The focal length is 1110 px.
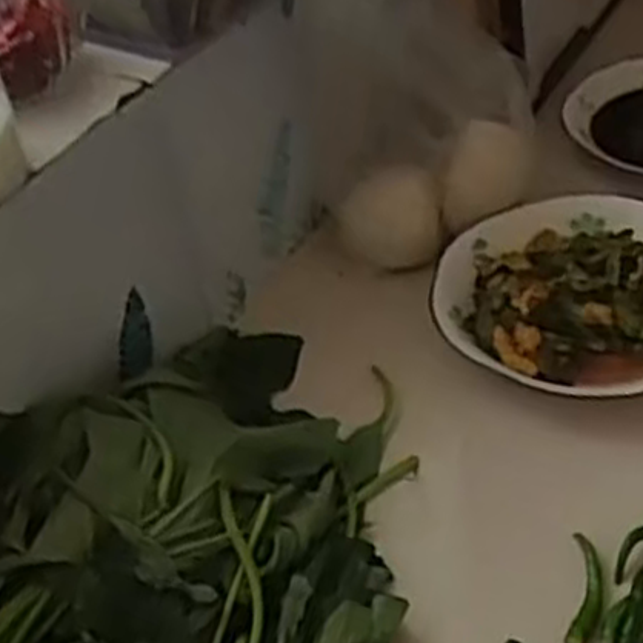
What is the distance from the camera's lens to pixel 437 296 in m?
0.796

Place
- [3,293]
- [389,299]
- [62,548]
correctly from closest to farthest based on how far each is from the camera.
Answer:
[62,548] → [3,293] → [389,299]

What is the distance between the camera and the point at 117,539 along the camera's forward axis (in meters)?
0.574

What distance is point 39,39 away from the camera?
657mm

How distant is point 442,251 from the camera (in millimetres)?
848

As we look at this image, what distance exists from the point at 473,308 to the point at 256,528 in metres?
0.262

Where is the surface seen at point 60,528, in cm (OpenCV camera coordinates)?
(-13.6, 10.9, 58.3)

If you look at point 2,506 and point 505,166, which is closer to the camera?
point 2,506

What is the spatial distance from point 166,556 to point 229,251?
0.299 metres

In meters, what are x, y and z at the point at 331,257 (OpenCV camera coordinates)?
(0.009, -0.050, 0.888)

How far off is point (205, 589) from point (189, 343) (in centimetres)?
25.3

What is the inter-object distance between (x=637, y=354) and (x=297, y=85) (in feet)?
0.991

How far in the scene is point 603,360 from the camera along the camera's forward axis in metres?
0.732

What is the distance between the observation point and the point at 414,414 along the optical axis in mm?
741

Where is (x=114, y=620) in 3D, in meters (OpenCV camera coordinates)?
(-0.104, 0.150, 0.553)

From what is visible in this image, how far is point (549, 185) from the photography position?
0.866m

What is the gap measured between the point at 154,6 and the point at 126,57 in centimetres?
3.9

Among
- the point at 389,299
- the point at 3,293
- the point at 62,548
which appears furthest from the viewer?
the point at 389,299

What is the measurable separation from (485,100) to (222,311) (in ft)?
0.808

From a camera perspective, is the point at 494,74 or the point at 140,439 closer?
the point at 140,439

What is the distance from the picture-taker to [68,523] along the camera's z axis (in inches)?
22.97

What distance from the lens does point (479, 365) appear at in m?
0.724

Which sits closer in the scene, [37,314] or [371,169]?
[37,314]
